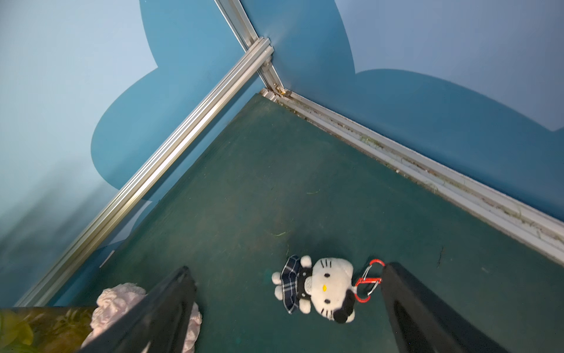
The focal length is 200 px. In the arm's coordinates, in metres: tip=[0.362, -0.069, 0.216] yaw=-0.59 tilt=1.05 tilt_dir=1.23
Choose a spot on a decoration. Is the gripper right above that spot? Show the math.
Decoration: pixel (323, 287)
Going straight down, the gripper lands at: (347, 287)
Offset right in the picture ≈ -0.027 m
Offset up in the picture ≈ 0.000 m
Picture right, in the arm's axes = (cos(yaw), sin(yaw)) = (cos(-0.59), sin(-0.59)) = (0.831, -0.556)
Picture up, in the arm's axes = (-sin(yaw), cos(yaw)) = (0.556, 0.831)
Move = offset right * picture right + offset up * picture up = -0.027 * (0.831, -0.556) + 0.000 * (0.556, 0.831) = (-0.022, 0.015) m
Goal = tip + move = (0.362, -0.069) + (-0.022, 0.015) = (0.340, -0.054) m
Length of the move = sqrt((-0.022)^2 + 0.015^2) = 0.027 m
Lined up (within 0.02 m)? 0.027 >= 0.02, so no
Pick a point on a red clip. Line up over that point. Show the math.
Red clip: pixel (368, 279)
Going straight down, the gripper lands at: (347, 287)
Offset right in the picture ≈ 0.024 m
Offset up in the picture ≈ 0.009 m
Picture right, in the arm's axes = (cos(yaw), sin(yaw)) = (cos(-0.59), sin(-0.59)) = (0.831, -0.556)
Picture up, in the arm's axes = (-sin(yaw), cos(yaw)) = (0.556, 0.831)
Move = offset right * picture right + offset up * picture up = 0.024 * (0.831, -0.556) + 0.009 * (0.556, 0.831) = (0.025, -0.006) m
Goal = tip + move = (0.362, -0.069) + (0.025, -0.006) = (0.387, -0.075) m
Length of the move = sqrt(0.025^2 + (-0.006)^2) = 0.026 m
Lined up before the move (within 0.02 m)? 0.026 >= 0.02, so no
